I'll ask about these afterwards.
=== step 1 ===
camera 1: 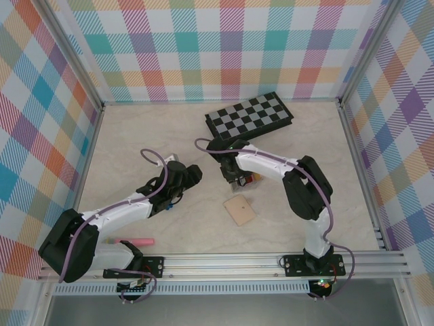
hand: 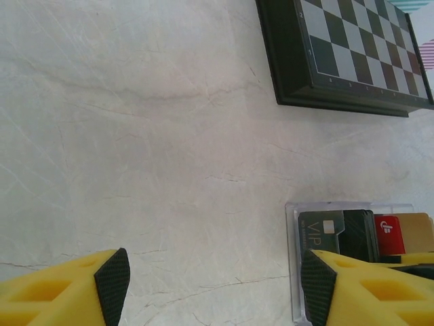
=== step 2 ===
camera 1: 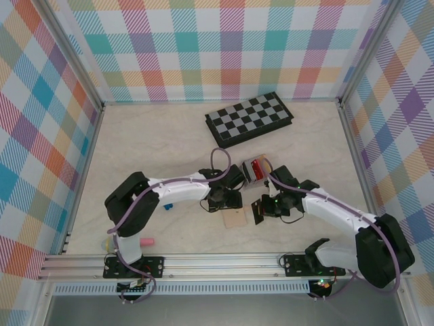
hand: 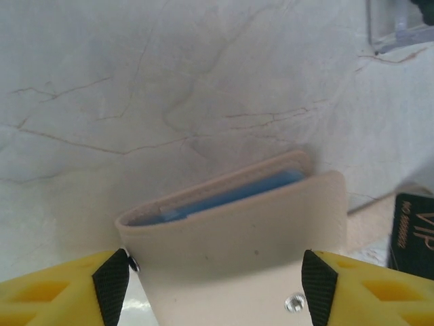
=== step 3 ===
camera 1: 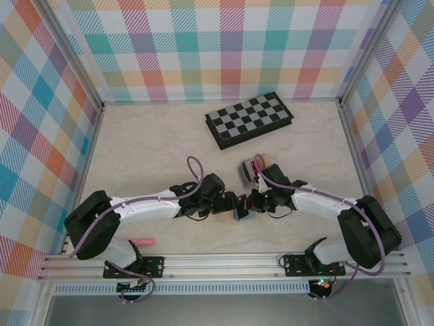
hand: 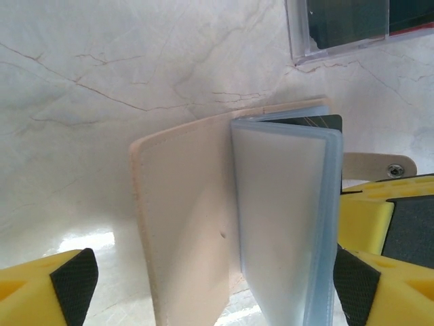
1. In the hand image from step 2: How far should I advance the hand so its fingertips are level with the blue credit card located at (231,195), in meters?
0.017 m
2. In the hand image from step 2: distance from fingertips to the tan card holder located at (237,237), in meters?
0.012 m
